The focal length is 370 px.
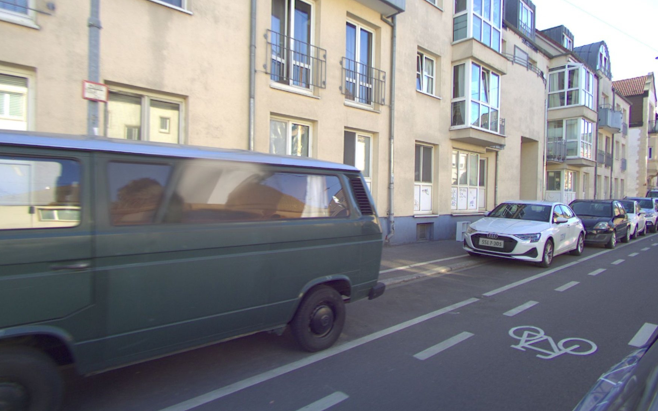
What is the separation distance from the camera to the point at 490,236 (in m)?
8.61

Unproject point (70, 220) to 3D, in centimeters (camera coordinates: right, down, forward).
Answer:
(-169, 9, 236)

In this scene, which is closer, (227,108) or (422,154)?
(227,108)

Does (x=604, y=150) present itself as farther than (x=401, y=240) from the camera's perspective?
Yes

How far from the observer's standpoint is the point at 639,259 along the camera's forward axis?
9266 millimetres

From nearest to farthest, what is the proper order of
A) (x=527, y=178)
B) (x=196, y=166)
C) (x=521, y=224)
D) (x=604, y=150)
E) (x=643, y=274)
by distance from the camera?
(x=196, y=166) → (x=643, y=274) → (x=521, y=224) → (x=527, y=178) → (x=604, y=150)

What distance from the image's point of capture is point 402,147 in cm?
1050

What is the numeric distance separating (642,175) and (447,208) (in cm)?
3532

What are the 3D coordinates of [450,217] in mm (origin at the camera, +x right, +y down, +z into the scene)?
(3988, 385, 12374)

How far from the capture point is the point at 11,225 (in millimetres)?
2083

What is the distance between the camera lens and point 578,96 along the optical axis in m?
20.6

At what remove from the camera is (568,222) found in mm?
9152

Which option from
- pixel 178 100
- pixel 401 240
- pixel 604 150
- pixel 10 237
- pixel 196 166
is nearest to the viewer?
pixel 10 237

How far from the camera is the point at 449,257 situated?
8761 millimetres

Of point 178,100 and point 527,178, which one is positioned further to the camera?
point 527,178

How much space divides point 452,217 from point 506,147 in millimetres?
5583

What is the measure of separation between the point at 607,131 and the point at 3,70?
31624mm

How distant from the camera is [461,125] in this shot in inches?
469

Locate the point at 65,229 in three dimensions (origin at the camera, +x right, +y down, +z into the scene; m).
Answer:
(-1.61, 0.14, 2.19)

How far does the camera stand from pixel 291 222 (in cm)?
331

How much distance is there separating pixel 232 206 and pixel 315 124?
4193 mm

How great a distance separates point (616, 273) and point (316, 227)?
7.15m

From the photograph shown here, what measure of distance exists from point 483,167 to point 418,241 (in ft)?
21.1
